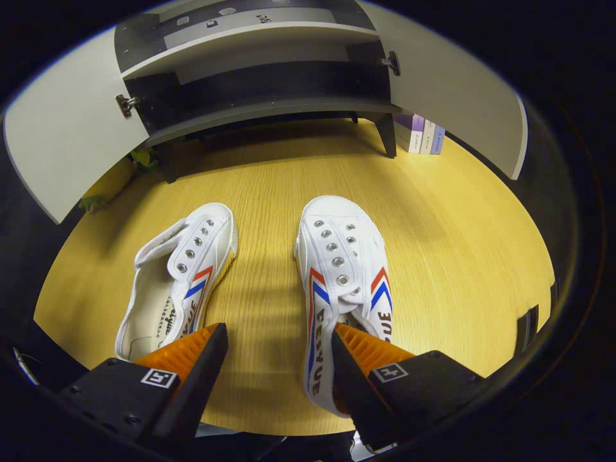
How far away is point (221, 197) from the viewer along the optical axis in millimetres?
310

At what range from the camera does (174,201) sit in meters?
0.314

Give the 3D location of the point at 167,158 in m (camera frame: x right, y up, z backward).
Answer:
(-0.281, 0.178, -0.323)

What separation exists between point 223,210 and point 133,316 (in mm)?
170

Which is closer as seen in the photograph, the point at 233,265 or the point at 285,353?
the point at 285,353

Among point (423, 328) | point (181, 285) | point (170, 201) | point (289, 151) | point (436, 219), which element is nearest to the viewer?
point (181, 285)

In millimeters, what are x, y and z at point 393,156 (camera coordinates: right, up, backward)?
(182, 170, -372)

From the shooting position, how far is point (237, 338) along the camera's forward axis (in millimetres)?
168

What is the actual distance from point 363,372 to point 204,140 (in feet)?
2.201

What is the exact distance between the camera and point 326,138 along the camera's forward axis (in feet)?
1.452

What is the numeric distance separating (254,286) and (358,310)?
11.8 cm

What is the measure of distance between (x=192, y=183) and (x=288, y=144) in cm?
23.2

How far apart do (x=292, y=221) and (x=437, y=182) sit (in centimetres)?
29.1

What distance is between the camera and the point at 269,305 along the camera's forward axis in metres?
0.194

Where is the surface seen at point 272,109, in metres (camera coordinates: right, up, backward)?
(-0.044, 0.213, -0.260)

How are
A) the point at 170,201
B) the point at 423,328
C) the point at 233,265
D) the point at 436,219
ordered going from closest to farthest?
the point at 423,328 < the point at 233,265 < the point at 436,219 < the point at 170,201

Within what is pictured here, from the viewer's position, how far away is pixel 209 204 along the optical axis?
234 millimetres

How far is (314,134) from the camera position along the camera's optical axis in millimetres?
460

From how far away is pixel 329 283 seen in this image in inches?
5.90

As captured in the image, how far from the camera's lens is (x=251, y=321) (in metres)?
0.182

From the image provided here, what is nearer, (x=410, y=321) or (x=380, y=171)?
(x=410, y=321)

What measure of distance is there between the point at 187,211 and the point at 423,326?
0.378m
